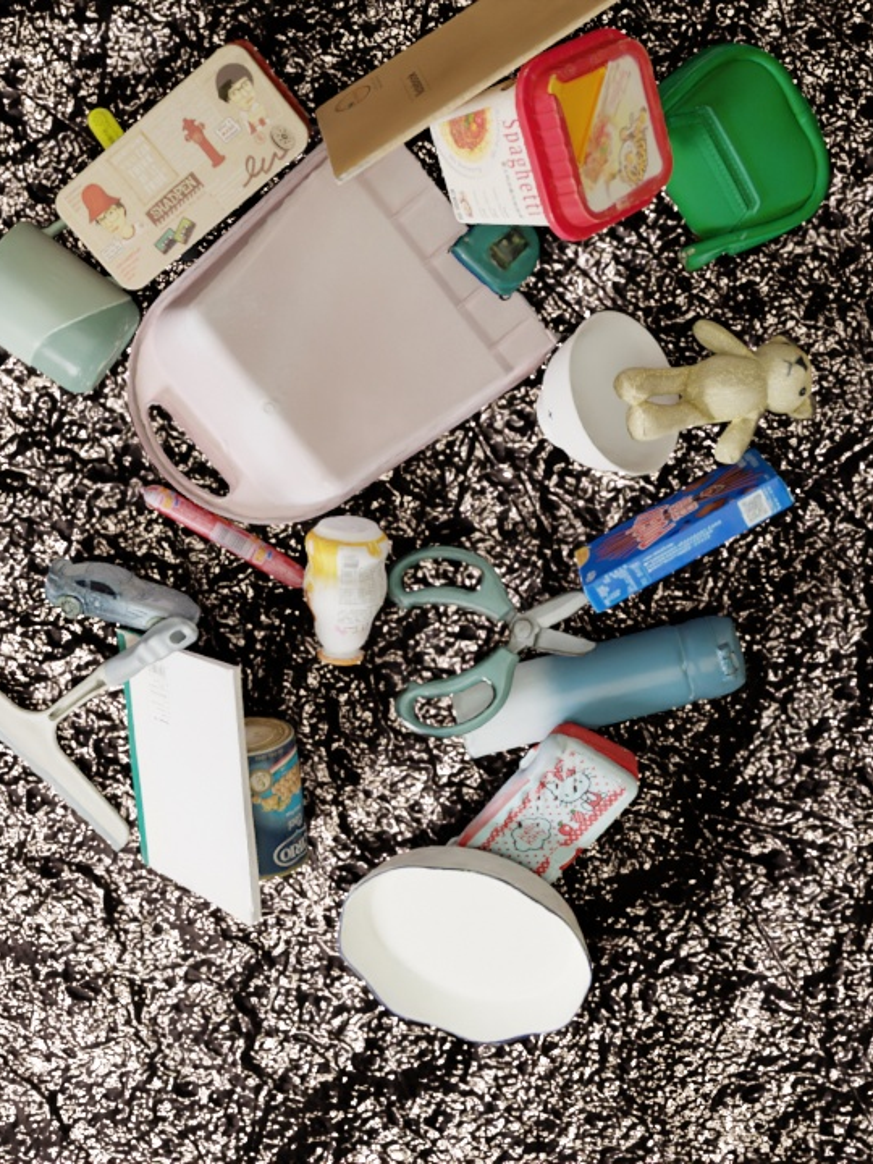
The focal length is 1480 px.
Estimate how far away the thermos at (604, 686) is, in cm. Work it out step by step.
Edges: (463, 736), (744, 664)
Real span parallel to the image plane ~ 22.1 cm
Span in the image = sqrt((744 - 463)**2 + (736 - 664)**2) = 290 px
Distance = focal length * real span / span in the image = 1480 * 22.1 / 290 = 112.8 cm
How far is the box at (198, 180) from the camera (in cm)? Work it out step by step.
Edges: (85, 248), (280, 82)
Real span parallel to the image plane ~ 17.7 cm
Span in the image = sqrt((280 - 85)**2 + (248 - 82)**2) = 256 px
Distance = focal length * real span / span in the image = 1480 * 17.7 / 256 = 102.3 cm
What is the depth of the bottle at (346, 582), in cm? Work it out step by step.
Edges: (349, 515), (342, 666)
Real span parallel to the image plane ~ 11.4 cm
Span in the image = sqrt((349 - 342)**2 + (666 - 515)**2) = 151 px
Distance = focal length * real span / span in the image = 1480 * 11.4 / 151 = 111.7 cm
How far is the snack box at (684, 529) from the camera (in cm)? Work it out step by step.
Edges: (583, 586), (778, 474)
Real span parallel to the image plane ~ 16.4 cm
Span in the image = sqrt((778 - 583)**2 + (586 - 474)**2) = 225 px
Distance = focal length * real span / span in the image = 1480 * 16.4 / 225 = 107.9 cm
